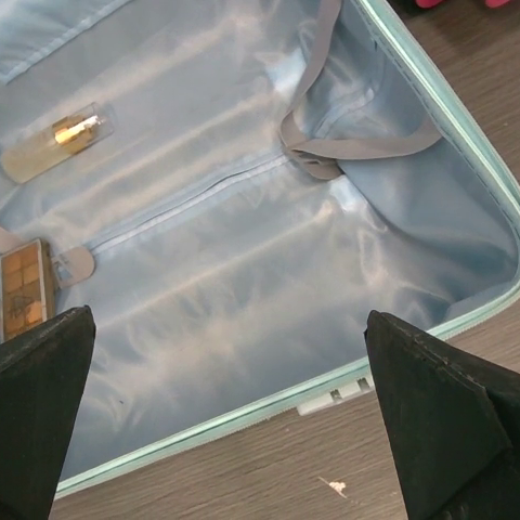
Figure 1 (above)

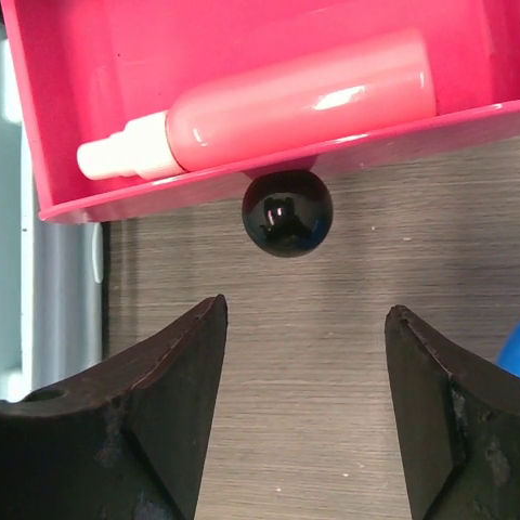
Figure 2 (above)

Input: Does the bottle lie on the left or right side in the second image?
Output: Right
